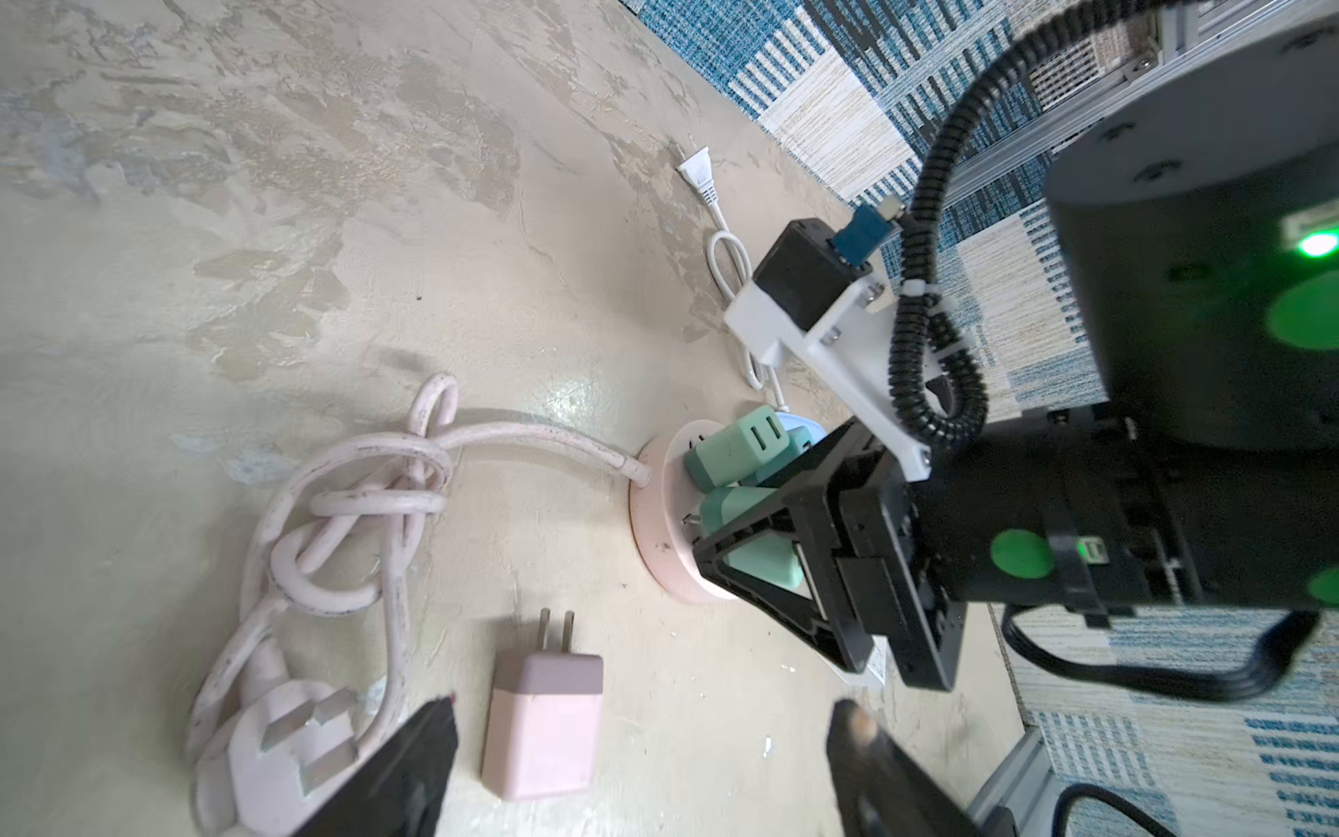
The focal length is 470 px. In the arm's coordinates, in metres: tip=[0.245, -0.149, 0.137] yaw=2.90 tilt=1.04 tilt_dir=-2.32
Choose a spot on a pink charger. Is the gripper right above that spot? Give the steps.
Pink charger: pixel (541, 742)
Going straight down, the gripper lands at: (427, 645)
Offset right in the image ≈ 0.038 m
Offset up in the image ≈ -0.032 m
Image right, in the arm's axes = (cos(yaw), sin(yaw)) = (cos(2.90), sin(2.90)) = (-0.971, 0.239)
Image up, in the arm's axes = (-sin(yaw), cos(yaw)) = (-0.239, -0.971)
Move = offset right * image right + offset up * image up = 0.038 * (-0.971, 0.239) + (-0.032) * (-0.239, -0.971) = (-0.029, 0.040) m
Target = tip + move = (0.245, -0.149) + (-0.029, 0.040) = (0.216, -0.109) m
Length of the move = sqrt((-0.029)^2 + 0.040^2) = 0.049 m
Lined up (within 0.02 m)? 0.049 >= 0.02, so no
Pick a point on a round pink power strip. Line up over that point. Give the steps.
Round pink power strip: pixel (667, 501)
Going straight down, the gripper lands at: (427, 645)
Offset right in the image ≈ 0.106 m
Offset up in the image ≈ 0.062 m
Image right, in the arm's axes = (cos(yaw), sin(yaw)) = (cos(2.90), sin(2.90)) = (-0.971, 0.239)
Image up, in the arm's axes = (-sin(yaw), cos(yaw)) = (-0.239, -0.971)
Move = offset right * image right + offset up * image up = 0.106 * (-0.971, 0.239) + 0.062 * (-0.239, -0.971) = (-0.118, -0.035) m
Target = tip + move = (0.245, -0.149) + (-0.118, -0.035) = (0.127, -0.184) m
Length of the move = sqrt((-0.118)^2 + (-0.035)^2) = 0.123 m
Lined up already (within 0.02 m)? 0.123 >= 0.02, so no
